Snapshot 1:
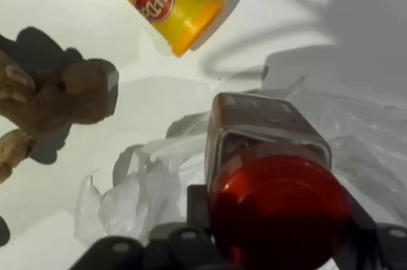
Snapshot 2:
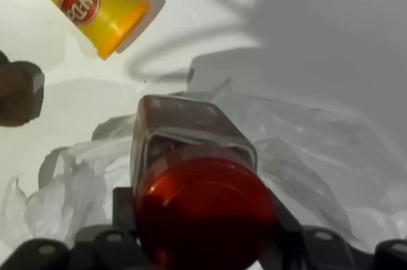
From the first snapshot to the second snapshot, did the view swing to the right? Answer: yes
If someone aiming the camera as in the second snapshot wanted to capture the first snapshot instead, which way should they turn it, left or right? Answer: left
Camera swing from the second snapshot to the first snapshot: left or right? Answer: left
